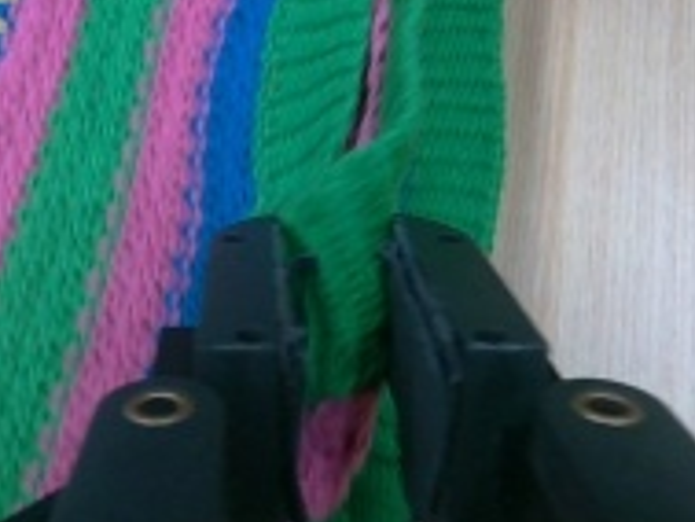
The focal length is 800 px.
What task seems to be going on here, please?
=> Grasping or handling a knitted item
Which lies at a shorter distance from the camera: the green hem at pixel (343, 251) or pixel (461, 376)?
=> Pixel (461, 376)
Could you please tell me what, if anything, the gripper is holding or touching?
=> A fold of knitted fabric
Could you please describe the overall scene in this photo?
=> A pair of dark gripper fingers is closed around a fold of green knitted fabric. The knit also has green, pink and blue stripes on the left, and a pale surface with a wood-like grain is visible on the right.
